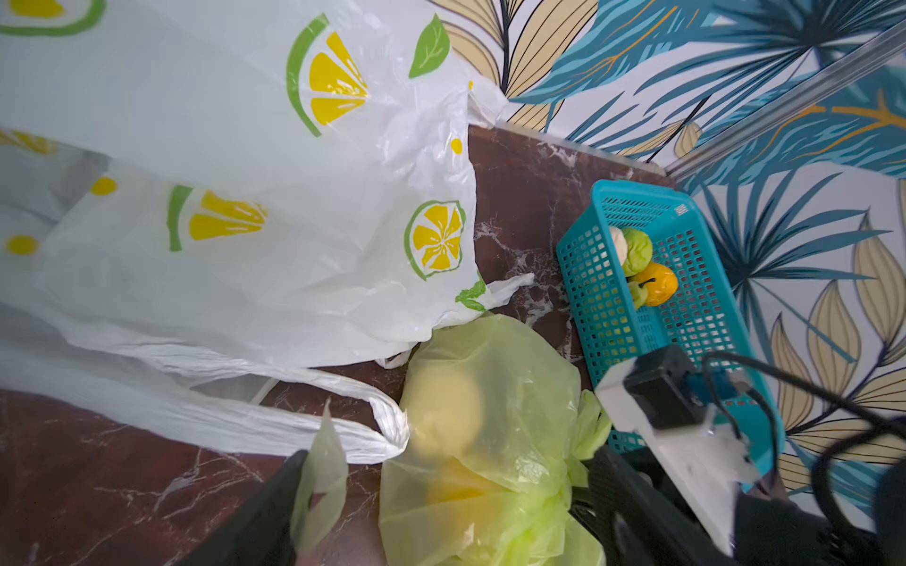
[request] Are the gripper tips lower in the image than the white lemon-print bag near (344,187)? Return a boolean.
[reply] True.
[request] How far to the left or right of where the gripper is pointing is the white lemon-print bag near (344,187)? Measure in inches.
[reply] Looks like 3.0 in to the left.
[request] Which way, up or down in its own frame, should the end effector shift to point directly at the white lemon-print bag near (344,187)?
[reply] You'd move up.
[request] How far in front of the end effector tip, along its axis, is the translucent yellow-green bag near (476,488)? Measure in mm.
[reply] Approx. 76 mm.
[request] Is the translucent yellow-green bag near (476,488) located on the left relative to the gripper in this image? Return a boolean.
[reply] false
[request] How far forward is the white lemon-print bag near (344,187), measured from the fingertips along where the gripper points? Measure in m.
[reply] About 0.169 m.
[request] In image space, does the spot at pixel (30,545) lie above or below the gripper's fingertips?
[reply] The spot at pixel (30,545) appears below the gripper's fingertips in the image.
